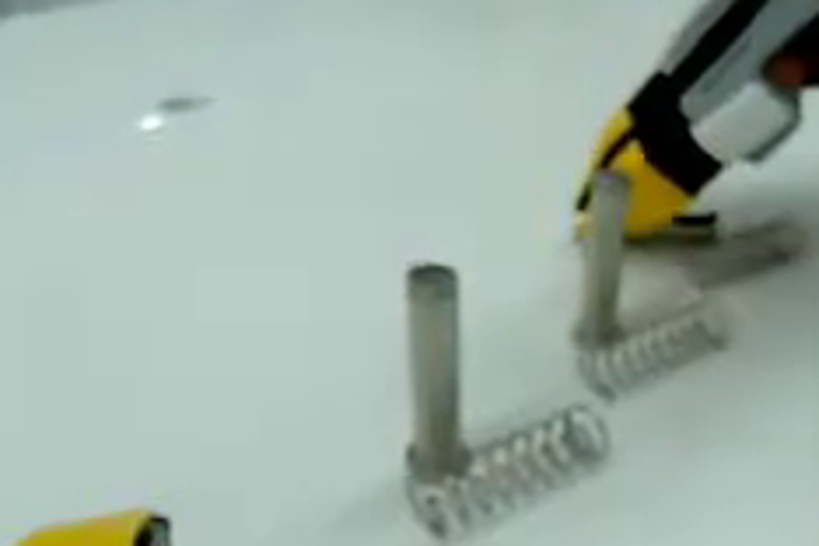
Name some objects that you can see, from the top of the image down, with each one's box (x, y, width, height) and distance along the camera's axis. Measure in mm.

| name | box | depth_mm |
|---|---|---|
| metal cylinder | [574, 172, 56, 178] | 218 |
| metal cylinder | [406, 262, 63, 218] | 178 |
| metal spring | [578, 301, 150, 98] | 227 |
| metal spring | [406, 406, 203, 133] | 181 |

